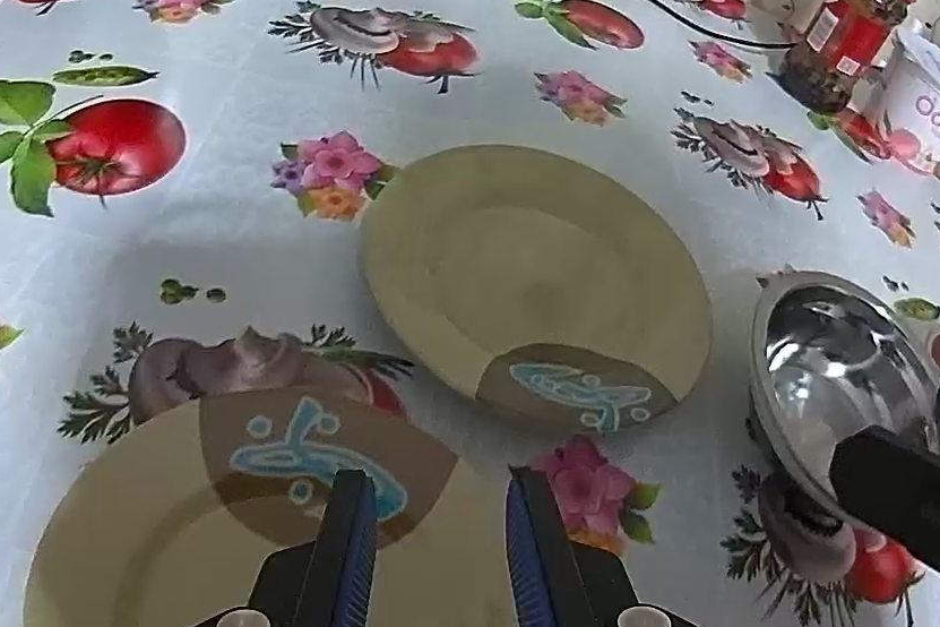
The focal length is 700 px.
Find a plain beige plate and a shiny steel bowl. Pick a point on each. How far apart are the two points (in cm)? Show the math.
Plain beige plate: pixel (524, 274), depth ~ 28.9 cm
Shiny steel bowl: pixel (837, 366), depth ~ 29.2 cm
Gap in the image plane ~ 16.0 cm
Depth gap = 29.2 - 28.9 = 0.3 cm
Straight-line distance = sqrt(gap in the image plane**2 + depth gap**2) = sqrt(16.0**2 + 0.3**2) = 16.0 cm
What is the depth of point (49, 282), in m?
0.24
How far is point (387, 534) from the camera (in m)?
0.20
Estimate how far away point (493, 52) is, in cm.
39.7
